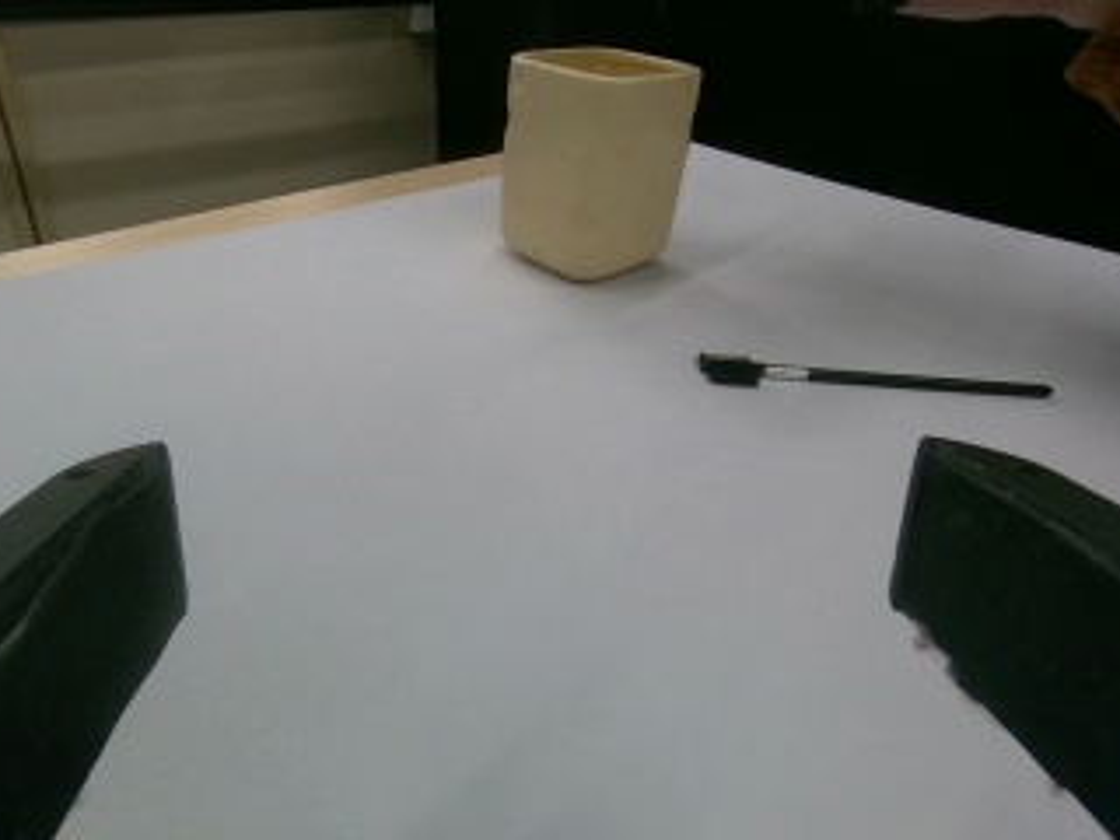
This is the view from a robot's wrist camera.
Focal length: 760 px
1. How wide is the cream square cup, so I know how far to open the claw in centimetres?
About 9.8 centimetres
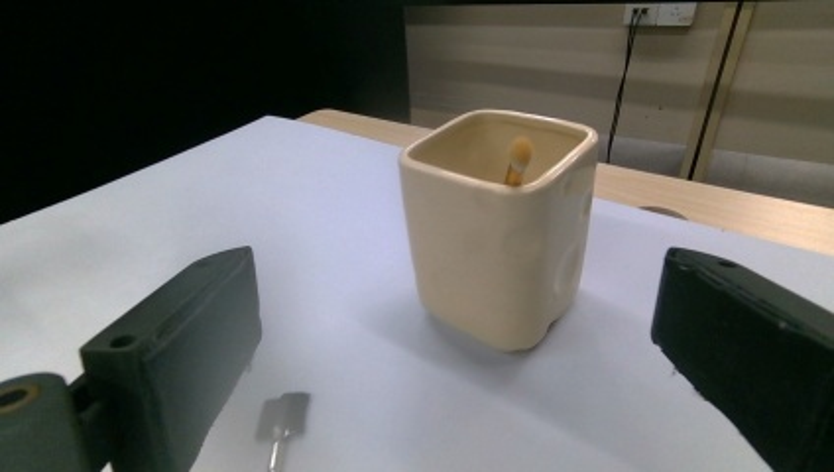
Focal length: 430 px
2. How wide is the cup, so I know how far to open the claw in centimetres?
About 9.7 centimetres
